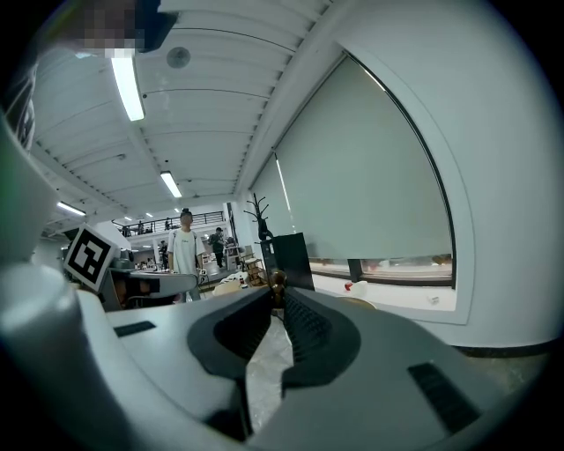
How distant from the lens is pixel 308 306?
79 millimetres

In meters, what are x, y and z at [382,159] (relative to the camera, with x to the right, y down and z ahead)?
(0.770, -0.488, 0.830)

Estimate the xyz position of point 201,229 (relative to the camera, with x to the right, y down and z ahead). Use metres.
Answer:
(-3.545, 0.284, 5.332)

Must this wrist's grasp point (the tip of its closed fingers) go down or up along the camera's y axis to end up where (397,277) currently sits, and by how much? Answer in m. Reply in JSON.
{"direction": "down", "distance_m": 0.441}

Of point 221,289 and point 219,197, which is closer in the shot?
point 221,289

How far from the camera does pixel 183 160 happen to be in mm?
2122

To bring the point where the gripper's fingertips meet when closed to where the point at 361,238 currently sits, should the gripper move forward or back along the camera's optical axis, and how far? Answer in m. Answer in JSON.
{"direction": "forward", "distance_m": 0.988}

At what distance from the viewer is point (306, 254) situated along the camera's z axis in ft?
4.882

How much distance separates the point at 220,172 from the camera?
295.7 centimetres

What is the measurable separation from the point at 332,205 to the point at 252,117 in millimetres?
1811

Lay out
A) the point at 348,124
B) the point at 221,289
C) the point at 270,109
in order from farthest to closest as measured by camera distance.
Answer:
the point at 221,289 > the point at 270,109 > the point at 348,124

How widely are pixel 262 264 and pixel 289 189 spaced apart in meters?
1.808

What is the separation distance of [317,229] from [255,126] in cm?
194.9

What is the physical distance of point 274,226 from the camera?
8.551 feet

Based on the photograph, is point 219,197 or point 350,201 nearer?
point 350,201

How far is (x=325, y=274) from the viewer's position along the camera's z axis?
170.7cm

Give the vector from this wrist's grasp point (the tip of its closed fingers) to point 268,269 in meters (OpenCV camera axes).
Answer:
(-0.163, 0.517, 1.482)

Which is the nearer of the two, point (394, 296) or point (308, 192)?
point (394, 296)

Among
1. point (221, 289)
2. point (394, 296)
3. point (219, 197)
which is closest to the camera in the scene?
point (394, 296)

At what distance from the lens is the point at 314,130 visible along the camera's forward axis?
135.5 centimetres

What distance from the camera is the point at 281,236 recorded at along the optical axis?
4.527 feet

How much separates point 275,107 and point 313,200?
1343mm

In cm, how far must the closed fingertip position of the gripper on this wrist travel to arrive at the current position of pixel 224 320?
5.5

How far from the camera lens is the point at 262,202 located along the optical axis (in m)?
2.988

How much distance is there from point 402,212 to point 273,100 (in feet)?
6.329

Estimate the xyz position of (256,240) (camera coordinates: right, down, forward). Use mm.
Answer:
(-695, 454, 3485)

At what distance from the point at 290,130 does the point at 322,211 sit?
4.250 feet
